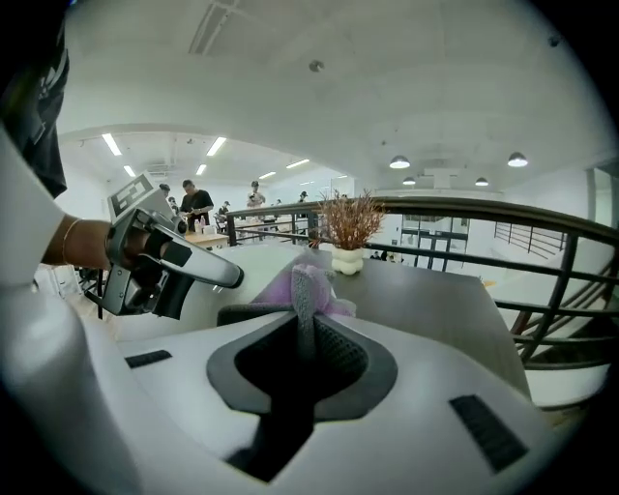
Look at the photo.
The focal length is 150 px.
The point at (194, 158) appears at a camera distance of 4.07 m.
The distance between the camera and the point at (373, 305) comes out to 0.30 m.
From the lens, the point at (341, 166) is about 3.92 m away.
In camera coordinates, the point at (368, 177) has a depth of 5.35 m.
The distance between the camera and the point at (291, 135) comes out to 2.49 m.
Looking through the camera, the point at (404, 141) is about 3.62 m away.
